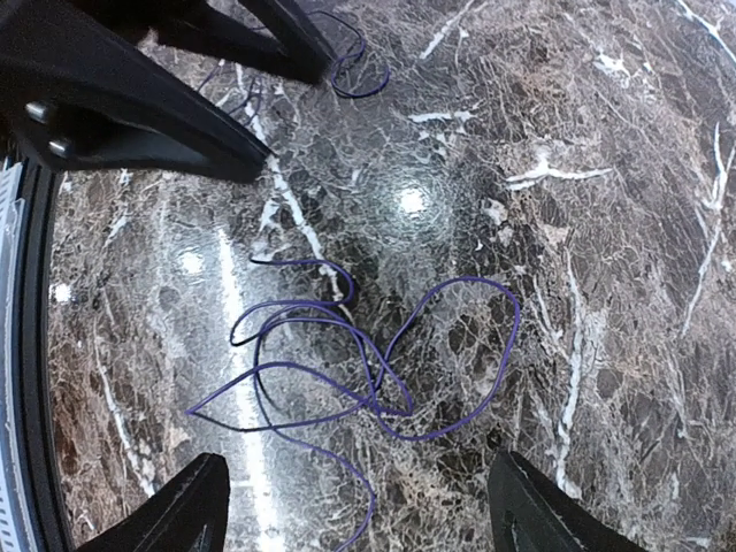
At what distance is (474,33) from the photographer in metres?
0.240

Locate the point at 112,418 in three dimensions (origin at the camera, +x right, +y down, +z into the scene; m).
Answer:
(-0.161, 0.093, 0.214)

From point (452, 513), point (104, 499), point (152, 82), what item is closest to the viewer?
point (152, 82)

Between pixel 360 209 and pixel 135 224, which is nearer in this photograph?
pixel 360 209

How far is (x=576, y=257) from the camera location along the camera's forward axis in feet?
0.626

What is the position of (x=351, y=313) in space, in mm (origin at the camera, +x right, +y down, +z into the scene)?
(-3, 19, 205)

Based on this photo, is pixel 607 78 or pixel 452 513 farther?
pixel 607 78

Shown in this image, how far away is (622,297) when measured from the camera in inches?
7.12

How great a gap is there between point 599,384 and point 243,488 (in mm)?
199

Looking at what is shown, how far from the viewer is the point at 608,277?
0.607ft

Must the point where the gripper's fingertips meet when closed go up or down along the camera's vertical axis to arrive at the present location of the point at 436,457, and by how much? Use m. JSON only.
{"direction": "down", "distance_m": 0.037}

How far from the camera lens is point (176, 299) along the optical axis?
0.225m

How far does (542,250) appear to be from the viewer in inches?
7.69

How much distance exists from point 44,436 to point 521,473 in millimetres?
322

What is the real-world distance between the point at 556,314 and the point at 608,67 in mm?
189

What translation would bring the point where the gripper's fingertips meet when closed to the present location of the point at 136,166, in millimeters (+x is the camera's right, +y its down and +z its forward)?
(-65, -84, 6)

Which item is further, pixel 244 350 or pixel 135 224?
pixel 135 224

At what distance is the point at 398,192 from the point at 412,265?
43mm

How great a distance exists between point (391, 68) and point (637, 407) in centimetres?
25.7

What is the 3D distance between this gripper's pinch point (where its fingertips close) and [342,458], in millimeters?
102

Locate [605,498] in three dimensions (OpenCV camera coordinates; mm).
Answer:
(130, 116, 156)

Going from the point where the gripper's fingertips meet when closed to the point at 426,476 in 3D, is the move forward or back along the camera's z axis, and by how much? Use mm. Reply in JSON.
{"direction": "forward", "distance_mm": 84}

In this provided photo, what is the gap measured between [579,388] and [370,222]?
14.3 cm

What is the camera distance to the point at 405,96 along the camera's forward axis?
0.767 ft

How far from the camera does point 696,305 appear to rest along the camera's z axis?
17.0cm

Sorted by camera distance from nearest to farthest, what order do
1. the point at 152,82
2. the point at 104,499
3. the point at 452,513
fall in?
the point at 152,82 → the point at 452,513 → the point at 104,499

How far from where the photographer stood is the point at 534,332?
0.610 feet
